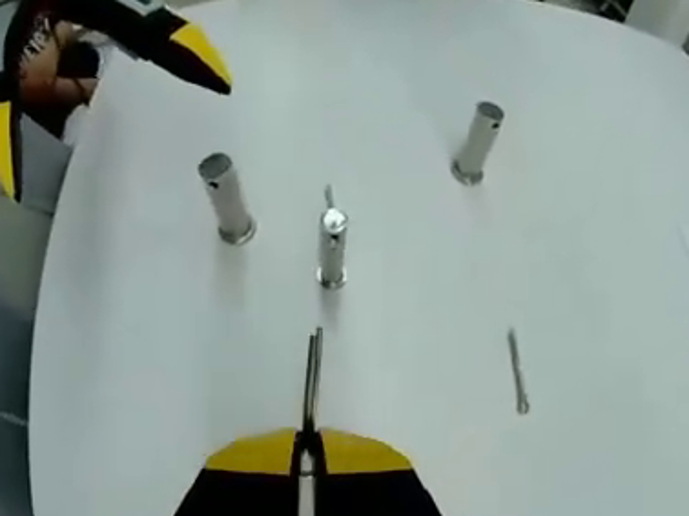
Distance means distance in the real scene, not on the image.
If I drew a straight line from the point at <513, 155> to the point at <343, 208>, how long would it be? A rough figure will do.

16 centimeters

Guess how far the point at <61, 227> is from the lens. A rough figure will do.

25 centimeters

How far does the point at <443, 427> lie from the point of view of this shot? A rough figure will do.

20 centimeters

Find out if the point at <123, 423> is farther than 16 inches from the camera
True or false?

False

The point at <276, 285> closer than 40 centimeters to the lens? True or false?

True

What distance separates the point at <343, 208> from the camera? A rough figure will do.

27 centimeters

